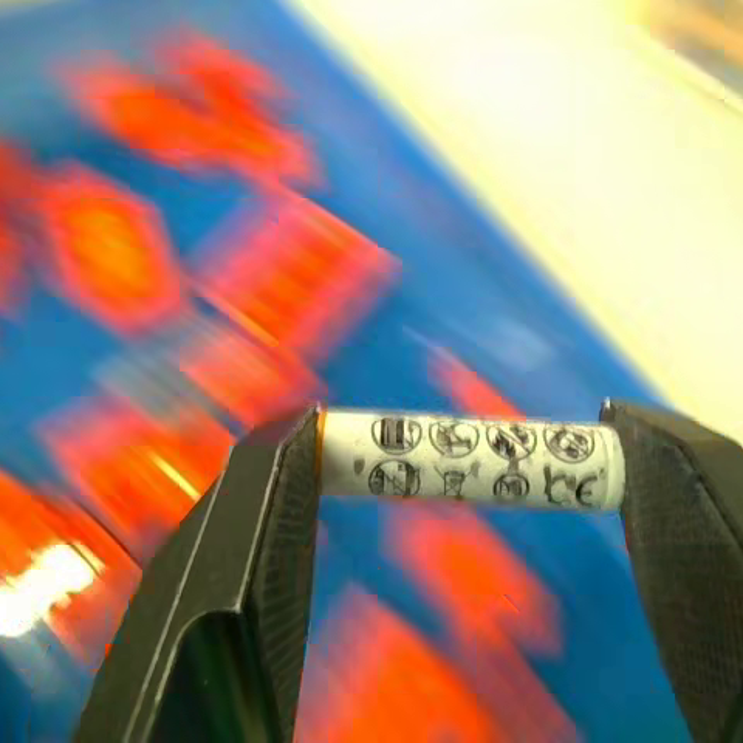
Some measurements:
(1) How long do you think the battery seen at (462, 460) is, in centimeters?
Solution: 4.6 cm
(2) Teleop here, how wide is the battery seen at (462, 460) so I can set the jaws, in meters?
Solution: 0.013 m
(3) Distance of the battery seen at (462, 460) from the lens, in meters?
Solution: 0.092 m
